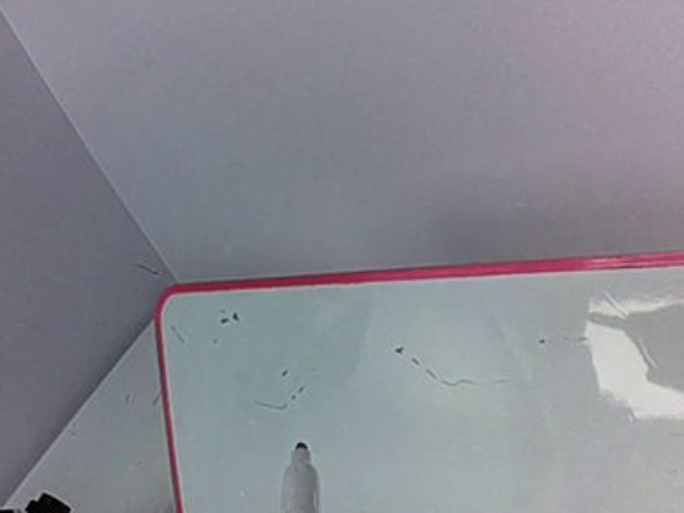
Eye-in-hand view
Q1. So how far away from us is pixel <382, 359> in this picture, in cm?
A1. 30.1cm.

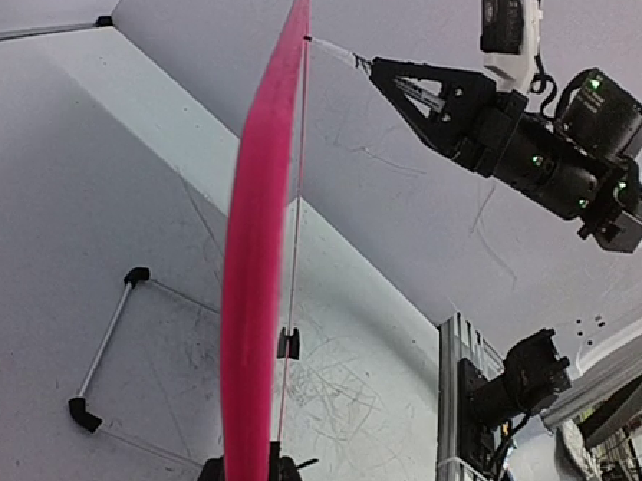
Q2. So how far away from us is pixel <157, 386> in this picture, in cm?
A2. 33.6cm.

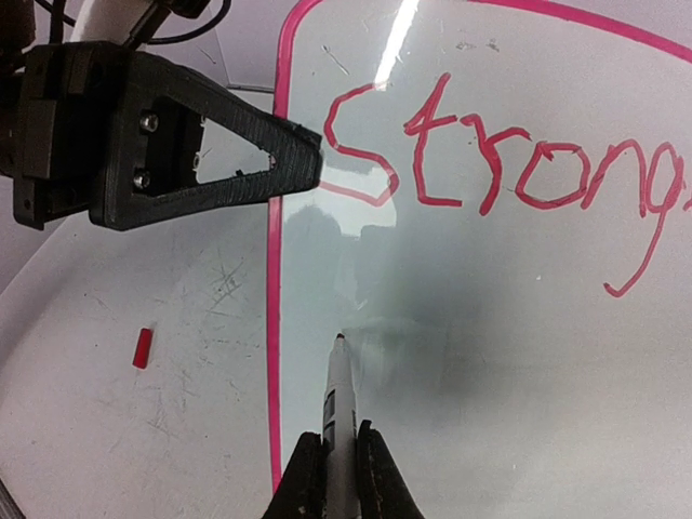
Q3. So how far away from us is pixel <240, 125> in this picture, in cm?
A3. 12.2cm.

